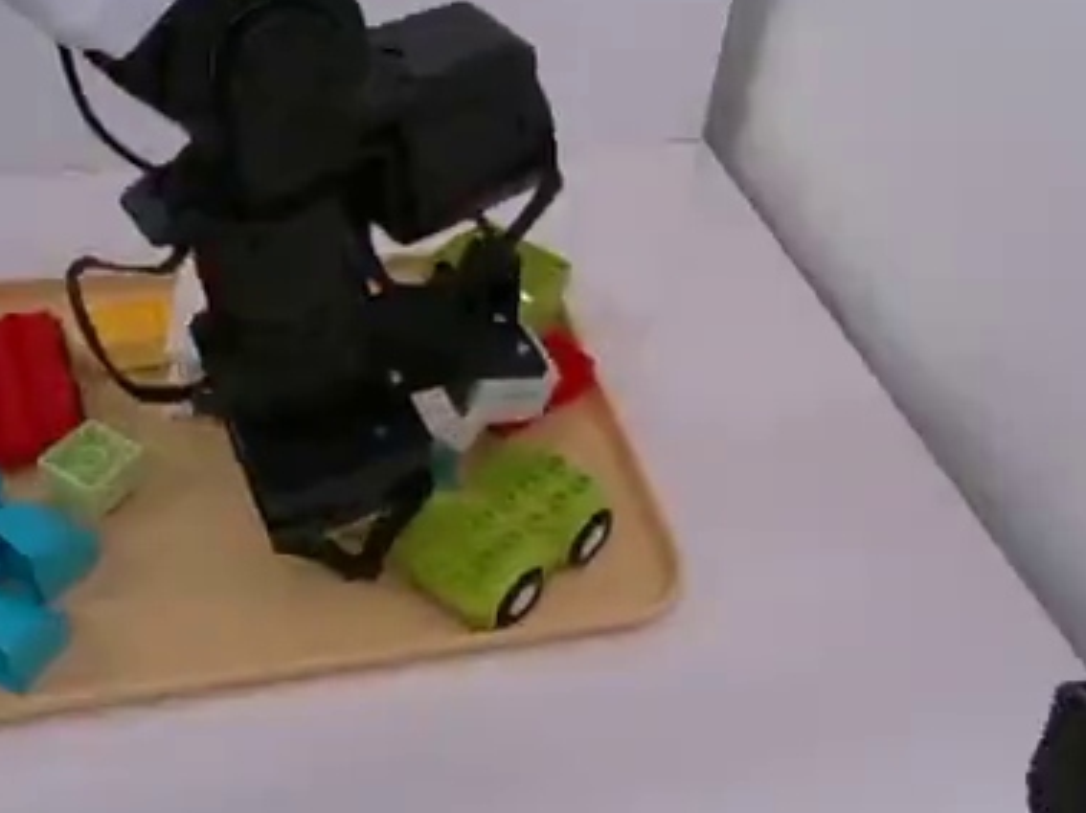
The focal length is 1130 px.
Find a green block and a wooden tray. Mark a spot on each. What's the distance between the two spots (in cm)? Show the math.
Green block: at (90, 466), depth ≈ 49.6 cm
Wooden tray: at (188, 610), depth ≈ 47.1 cm
Difference across the image ≈ 7.6 cm
Depth difference = 49.6 - 47.1 = 2.5 cm
Distance = √(difference across the image² + depth difference²) = √(7.6² + 2.5²) = 8.0 cm
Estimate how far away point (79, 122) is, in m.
0.708
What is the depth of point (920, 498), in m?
0.571
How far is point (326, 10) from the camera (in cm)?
30.5
